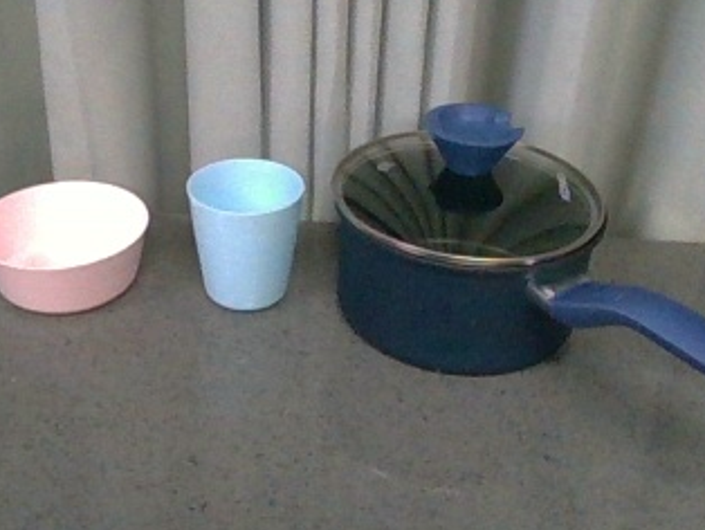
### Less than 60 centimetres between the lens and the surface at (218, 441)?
yep

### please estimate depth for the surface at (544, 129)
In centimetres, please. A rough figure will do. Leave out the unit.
67

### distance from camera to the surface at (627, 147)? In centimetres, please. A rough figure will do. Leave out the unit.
71

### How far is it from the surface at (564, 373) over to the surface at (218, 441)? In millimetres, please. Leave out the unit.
215

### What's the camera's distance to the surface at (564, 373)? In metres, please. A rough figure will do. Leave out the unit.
0.56

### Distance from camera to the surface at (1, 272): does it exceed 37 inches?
nope

